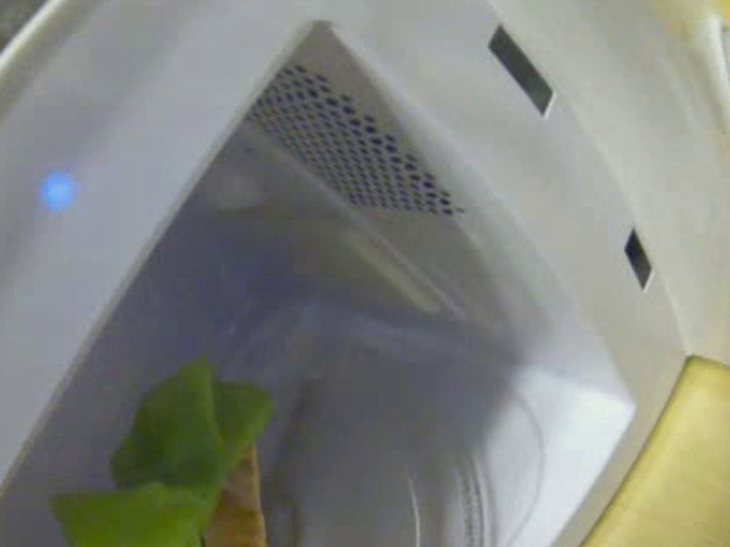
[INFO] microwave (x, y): (34, 325)
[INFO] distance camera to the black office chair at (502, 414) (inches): Black office chair not found.
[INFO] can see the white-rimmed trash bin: No.
